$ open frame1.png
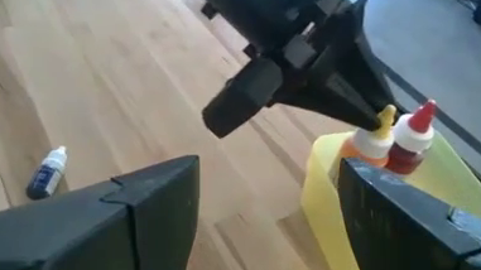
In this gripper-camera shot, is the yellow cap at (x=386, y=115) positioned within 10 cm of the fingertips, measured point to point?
no

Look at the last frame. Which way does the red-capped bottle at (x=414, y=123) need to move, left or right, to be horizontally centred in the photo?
left

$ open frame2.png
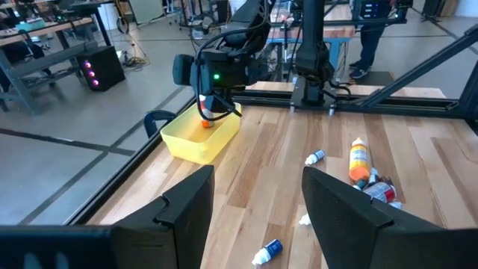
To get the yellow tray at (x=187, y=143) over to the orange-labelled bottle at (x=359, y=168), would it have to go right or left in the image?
right

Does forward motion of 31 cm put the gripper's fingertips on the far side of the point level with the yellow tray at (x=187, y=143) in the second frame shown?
no

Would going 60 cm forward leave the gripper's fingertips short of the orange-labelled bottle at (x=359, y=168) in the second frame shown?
no

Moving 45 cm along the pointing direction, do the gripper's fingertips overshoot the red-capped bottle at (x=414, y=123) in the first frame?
yes

